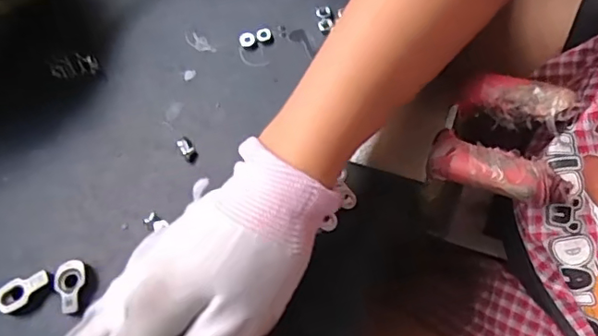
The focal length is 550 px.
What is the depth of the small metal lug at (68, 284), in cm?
31.4
